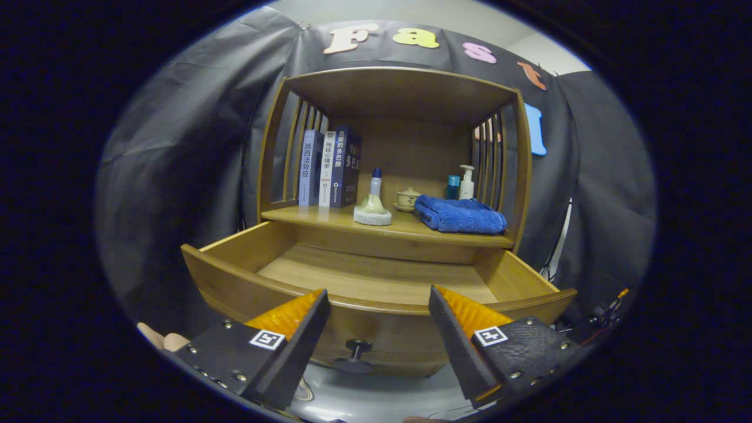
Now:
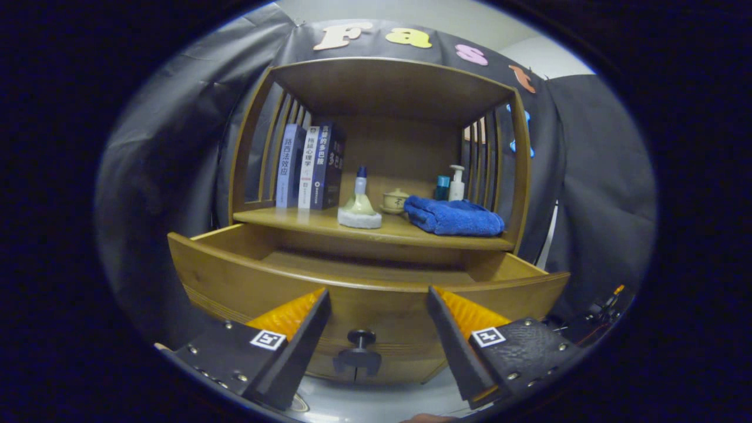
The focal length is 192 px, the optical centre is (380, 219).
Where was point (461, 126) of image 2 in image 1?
[471, 126]
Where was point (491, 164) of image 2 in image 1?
[497, 163]
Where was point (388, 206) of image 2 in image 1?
[401, 204]
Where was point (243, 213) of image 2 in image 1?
[270, 212]
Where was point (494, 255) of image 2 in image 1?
[497, 252]
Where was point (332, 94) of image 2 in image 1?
[345, 100]
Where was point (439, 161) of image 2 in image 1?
[451, 161]
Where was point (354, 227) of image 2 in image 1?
[367, 224]
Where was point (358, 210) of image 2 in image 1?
[371, 209]
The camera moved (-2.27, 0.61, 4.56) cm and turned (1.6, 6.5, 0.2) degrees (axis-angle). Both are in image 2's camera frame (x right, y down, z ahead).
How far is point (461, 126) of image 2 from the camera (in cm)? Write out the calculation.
In image 1: (471, 126)
Lens distortion: too large to triangulate
Depth ≈ 55.5 cm
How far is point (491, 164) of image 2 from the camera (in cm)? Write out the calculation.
In image 1: (497, 163)
Lens distortion: too large to triangulate
Depth ≈ 41.3 cm
